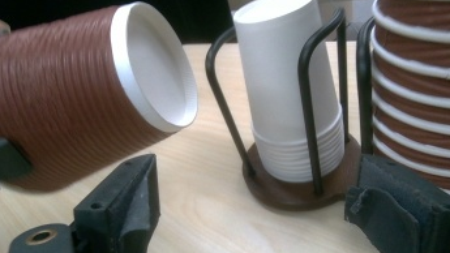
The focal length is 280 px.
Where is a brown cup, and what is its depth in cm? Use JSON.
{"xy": [76, 88], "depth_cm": 11.5}
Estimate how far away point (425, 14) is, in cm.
10.3
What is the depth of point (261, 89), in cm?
19.5
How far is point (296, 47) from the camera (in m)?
0.172
